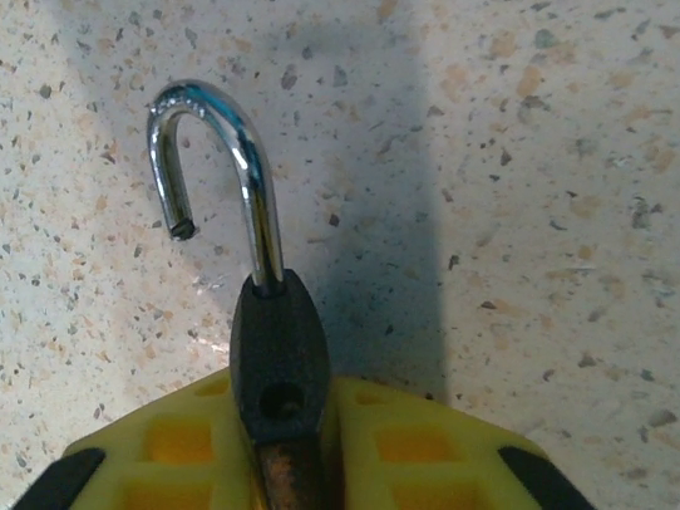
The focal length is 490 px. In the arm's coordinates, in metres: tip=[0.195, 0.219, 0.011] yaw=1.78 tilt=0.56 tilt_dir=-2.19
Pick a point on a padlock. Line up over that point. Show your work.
Padlock: pixel (281, 359)
Going straight down, the gripper lands at: (305, 390)
Gap right in the picture ≈ 0.006 m (measured in the arm's xy plane; from this camera angle, the point appears left of the landing spot)
Gap up in the picture ≈ 0.015 m
Picture right, in the arm's axes = (cos(yaw), sin(yaw)) = (cos(1.78), sin(1.78)) = (-0.208, 0.978)
Picture up, in the arm's axes = (-sin(yaw), cos(yaw)) = (-0.978, -0.208)
Move = gap right · picture right + gap up · picture up = 0.006 · (-0.208, 0.978) + 0.015 · (-0.978, -0.208) = (-0.016, 0.003) m
New position = tip + move = (0.195, 0.219) + (-0.016, 0.003) = (0.179, 0.222) m
Length of the move = √((-0.016)² + 0.003²) = 0.016 m
Lined up before the move (within 0.02 m)? 0.016 < 0.02, so yes
